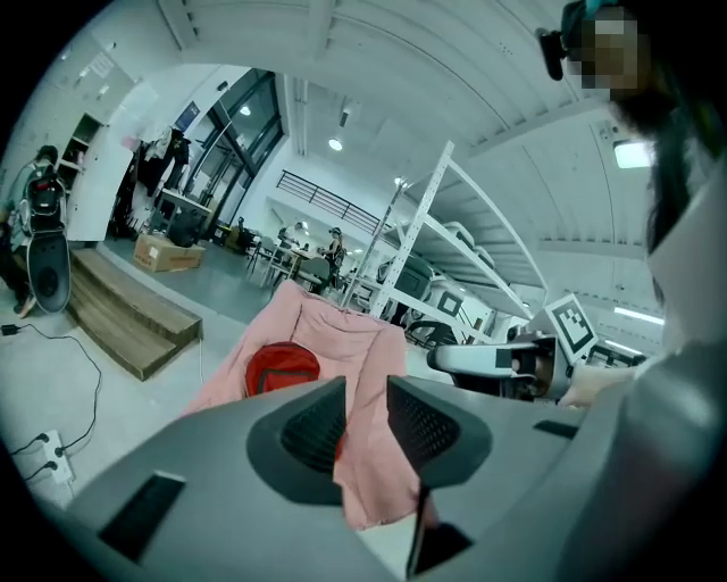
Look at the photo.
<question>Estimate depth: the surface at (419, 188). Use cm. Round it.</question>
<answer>116cm</answer>
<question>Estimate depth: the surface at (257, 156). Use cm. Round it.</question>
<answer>383cm</answer>
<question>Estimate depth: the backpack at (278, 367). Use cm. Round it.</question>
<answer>49cm</answer>
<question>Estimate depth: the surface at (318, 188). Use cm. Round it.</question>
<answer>561cm</answer>
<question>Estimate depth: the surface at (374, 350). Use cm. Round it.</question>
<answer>75cm</answer>
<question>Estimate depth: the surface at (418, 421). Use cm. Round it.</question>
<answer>8cm</answer>
